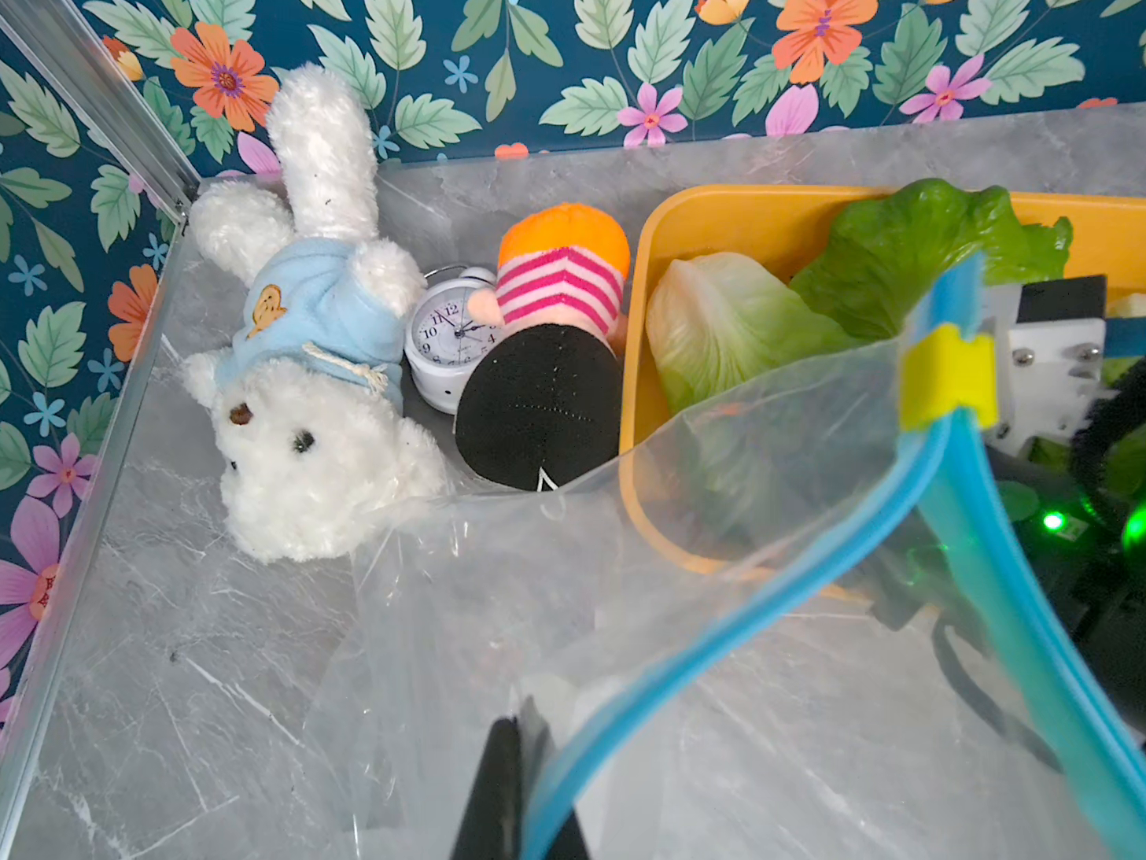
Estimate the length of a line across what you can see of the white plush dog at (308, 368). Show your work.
True span: about 28.0 cm
Endpoints: (277, 93), (330, 555)
Apparent span = sqrt((330 - 277)^2 + (555 - 93)^2) = 465 px
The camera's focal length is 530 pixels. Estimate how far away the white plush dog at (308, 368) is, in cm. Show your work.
Distance = focal length * true span / apparent span = 530 * 28.0 / 465 = 31.9 cm
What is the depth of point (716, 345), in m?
0.29
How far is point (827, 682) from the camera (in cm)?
30.9
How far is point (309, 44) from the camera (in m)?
0.43
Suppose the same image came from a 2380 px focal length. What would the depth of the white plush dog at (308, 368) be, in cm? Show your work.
Distance = focal length * true span / apparent span = 2380 * 28.0 / 465 = 143.3 cm
